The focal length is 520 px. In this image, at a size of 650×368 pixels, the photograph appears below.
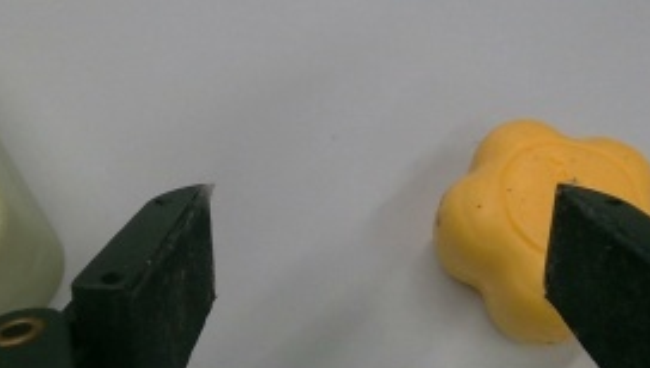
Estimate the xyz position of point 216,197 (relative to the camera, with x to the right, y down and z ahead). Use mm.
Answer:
(-38, 5, 181)

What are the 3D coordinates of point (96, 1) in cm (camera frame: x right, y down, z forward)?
(-10.3, -8.3, 23.4)

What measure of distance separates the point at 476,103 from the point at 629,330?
0.135 m

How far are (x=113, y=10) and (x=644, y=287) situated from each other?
0.229 metres

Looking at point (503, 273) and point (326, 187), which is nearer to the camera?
point (503, 273)

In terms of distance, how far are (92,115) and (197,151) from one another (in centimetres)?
4.6

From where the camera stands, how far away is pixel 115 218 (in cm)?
17.7

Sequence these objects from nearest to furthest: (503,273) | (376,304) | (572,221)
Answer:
(572,221)
(503,273)
(376,304)

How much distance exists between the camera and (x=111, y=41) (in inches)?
8.68

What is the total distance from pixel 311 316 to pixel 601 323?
0.300 ft

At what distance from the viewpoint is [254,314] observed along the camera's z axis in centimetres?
15.9

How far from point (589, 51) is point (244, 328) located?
177 millimetres

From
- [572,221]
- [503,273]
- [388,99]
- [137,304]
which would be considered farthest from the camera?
[388,99]

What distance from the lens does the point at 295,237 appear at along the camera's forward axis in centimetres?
17.2

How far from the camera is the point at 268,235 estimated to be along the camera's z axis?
0.566ft

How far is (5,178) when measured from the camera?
0.529ft

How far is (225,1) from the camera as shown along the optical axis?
0.233 m

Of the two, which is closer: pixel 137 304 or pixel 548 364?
pixel 137 304

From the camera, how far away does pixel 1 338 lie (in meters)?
0.065

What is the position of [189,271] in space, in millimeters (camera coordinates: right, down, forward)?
(-22, 15, 86)

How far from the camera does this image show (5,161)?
0.178 meters

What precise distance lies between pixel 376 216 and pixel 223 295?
2.22 inches

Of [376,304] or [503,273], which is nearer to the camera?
[503,273]
